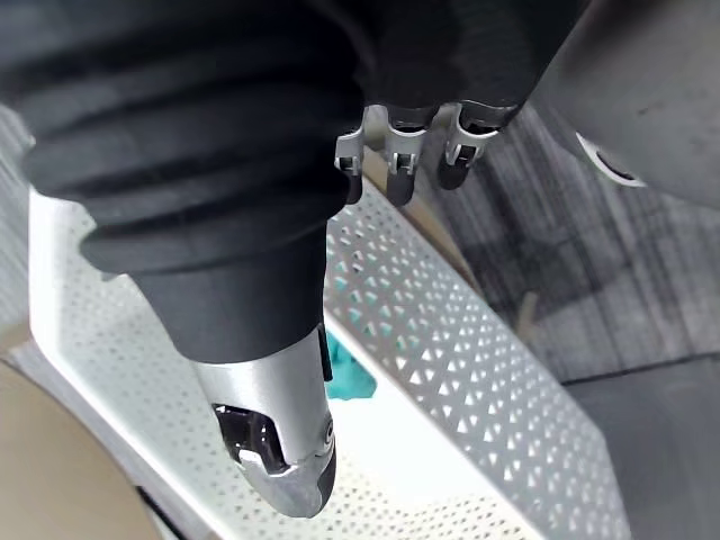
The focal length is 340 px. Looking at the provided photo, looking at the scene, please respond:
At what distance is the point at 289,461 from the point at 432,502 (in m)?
0.332

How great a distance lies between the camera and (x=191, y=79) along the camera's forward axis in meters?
0.042

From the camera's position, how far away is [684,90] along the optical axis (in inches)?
4.55

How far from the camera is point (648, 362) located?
0.579 metres

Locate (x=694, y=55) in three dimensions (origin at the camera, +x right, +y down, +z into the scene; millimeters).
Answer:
(114, -75, 108)

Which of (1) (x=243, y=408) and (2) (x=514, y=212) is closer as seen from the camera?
(1) (x=243, y=408)

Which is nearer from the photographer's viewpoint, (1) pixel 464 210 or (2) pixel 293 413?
(2) pixel 293 413

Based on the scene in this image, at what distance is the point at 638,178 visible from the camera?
0.167 m

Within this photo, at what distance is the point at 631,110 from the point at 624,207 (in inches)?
18.56

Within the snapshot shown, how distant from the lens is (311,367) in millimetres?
71

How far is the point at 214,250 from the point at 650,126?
0.171 metres

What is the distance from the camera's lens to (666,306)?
53.2 centimetres

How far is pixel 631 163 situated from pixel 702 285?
525mm

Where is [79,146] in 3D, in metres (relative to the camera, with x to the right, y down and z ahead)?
(-0.037, -0.018, 0.046)

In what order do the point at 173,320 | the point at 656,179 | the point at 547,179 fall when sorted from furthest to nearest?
the point at 547,179
the point at 656,179
the point at 173,320

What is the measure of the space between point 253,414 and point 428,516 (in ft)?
1.126

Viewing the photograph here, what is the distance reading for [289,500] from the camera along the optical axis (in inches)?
3.08

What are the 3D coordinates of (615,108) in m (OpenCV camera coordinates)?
(0.112, -0.073, 0.142)

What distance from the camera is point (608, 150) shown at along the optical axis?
16.3cm

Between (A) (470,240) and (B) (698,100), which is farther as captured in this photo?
(A) (470,240)

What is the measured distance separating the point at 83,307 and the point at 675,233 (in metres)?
0.718

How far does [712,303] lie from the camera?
0.500 m

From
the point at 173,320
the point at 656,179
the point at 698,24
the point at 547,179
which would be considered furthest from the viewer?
the point at 547,179
